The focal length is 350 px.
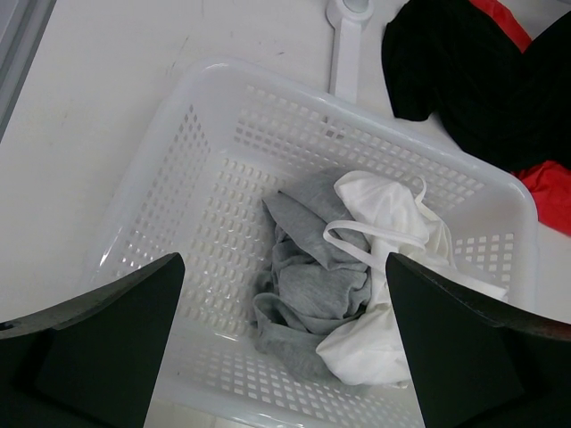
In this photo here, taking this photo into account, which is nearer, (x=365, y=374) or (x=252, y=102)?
(x=365, y=374)

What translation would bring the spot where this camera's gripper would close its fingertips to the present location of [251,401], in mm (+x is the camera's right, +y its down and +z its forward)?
(-24, 109, 91)

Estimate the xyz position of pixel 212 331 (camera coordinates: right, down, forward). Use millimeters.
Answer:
(-72, 108, 336)

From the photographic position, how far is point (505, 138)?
1.436ft

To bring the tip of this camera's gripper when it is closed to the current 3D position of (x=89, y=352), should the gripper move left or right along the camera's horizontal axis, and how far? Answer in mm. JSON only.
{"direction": "left", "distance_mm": 45}

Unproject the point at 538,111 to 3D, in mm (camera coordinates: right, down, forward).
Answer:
(316, -136, 436)

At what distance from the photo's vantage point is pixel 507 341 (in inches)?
2.69

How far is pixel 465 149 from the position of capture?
1.491ft

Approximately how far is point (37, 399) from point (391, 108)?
1.521ft

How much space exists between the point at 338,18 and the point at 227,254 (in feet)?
1.096

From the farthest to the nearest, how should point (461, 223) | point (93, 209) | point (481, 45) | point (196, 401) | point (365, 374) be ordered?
point (481, 45)
point (461, 223)
point (93, 209)
point (365, 374)
point (196, 401)

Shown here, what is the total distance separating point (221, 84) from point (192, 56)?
0.462 ft

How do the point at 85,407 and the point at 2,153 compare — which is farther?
the point at 2,153

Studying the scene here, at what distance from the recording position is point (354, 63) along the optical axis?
17.10 inches

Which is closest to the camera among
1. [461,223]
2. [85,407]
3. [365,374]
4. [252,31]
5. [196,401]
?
[85,407]

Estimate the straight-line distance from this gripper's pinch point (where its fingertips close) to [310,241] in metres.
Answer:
0.145

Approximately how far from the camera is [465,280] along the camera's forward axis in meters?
0.286

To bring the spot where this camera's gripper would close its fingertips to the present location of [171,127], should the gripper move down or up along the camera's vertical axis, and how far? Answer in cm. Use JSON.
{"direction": "up", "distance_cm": 9.0}

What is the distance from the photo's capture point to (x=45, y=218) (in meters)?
0.334

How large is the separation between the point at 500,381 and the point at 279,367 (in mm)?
274

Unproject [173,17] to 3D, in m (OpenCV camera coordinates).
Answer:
(-0.138, -0.244, 0.418)

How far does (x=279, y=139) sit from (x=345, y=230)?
0.122 metres

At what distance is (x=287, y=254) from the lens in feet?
1.063

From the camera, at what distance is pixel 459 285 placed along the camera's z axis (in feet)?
0.342

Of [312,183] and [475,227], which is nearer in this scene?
[312,183]

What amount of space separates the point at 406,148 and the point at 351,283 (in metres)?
0.139

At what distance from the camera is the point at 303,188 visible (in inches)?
12.88
